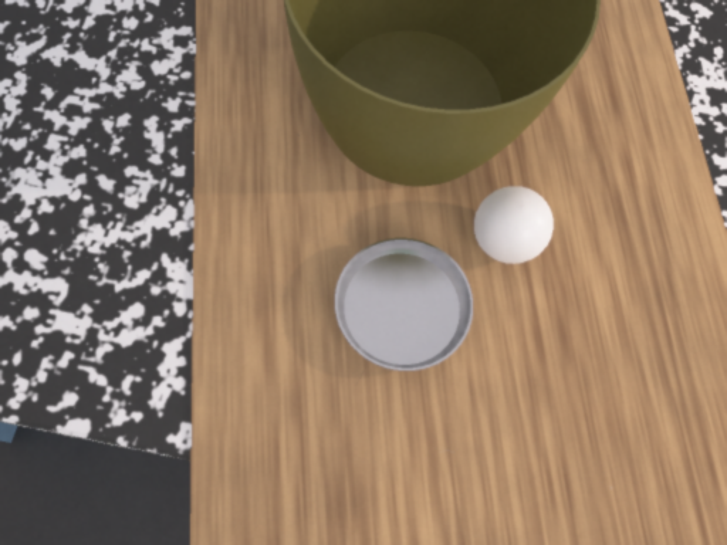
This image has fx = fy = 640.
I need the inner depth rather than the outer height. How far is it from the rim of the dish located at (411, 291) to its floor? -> 1.0 centimeters.
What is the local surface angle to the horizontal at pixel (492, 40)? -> 73°.
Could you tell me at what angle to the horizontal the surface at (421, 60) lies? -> 0°.
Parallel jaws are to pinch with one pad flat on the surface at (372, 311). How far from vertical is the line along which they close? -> 0°.
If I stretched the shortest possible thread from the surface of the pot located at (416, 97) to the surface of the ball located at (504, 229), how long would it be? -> 1.6 centimeters.
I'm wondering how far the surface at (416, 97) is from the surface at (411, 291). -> 11.9 centimeters.
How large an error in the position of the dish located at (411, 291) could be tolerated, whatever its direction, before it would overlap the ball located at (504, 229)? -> 1.6 centimeters.
